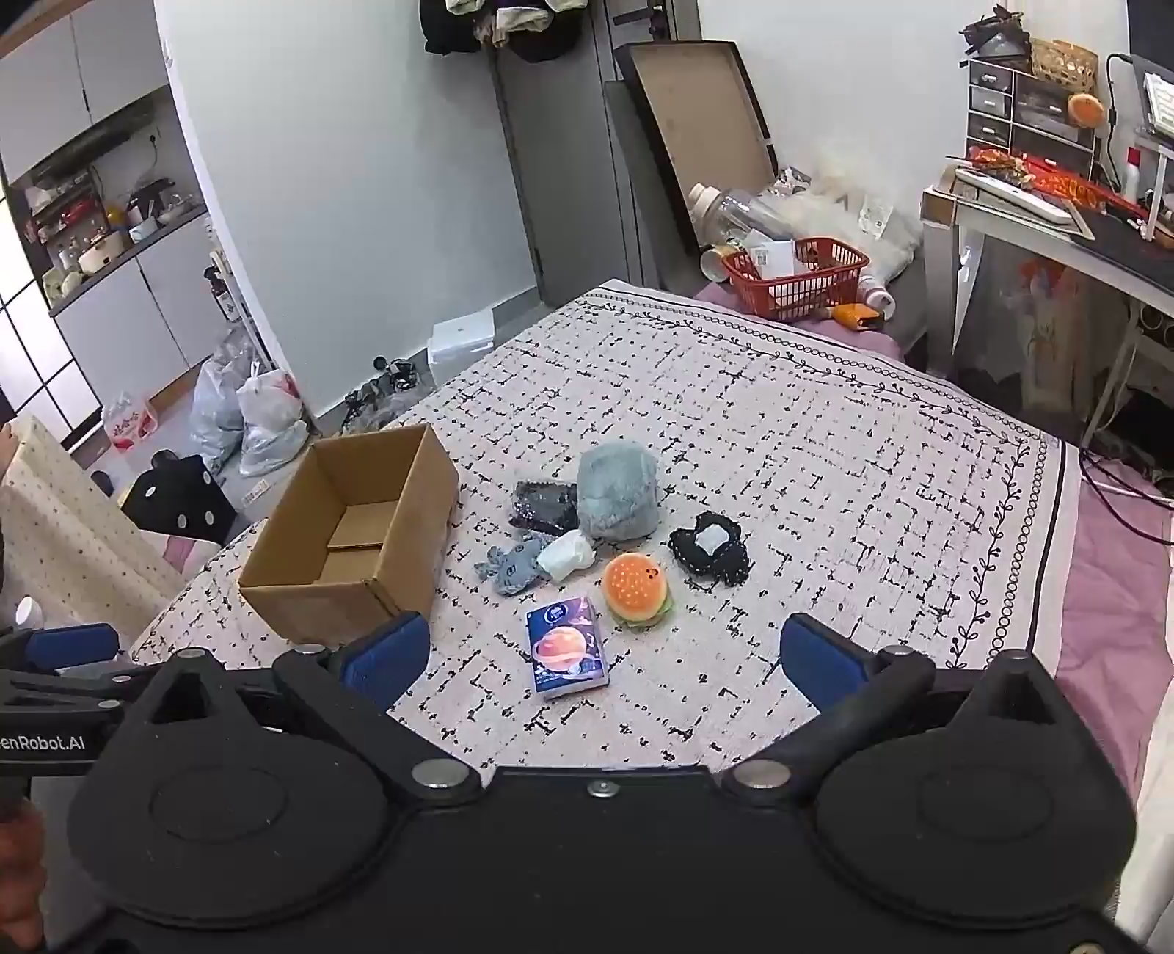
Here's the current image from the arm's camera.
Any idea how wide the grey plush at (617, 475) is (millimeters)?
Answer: approx. 65 mm
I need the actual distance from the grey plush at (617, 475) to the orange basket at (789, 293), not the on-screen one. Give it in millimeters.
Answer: approx. 448 mm
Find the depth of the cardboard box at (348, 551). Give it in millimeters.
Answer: approx. 532 mm
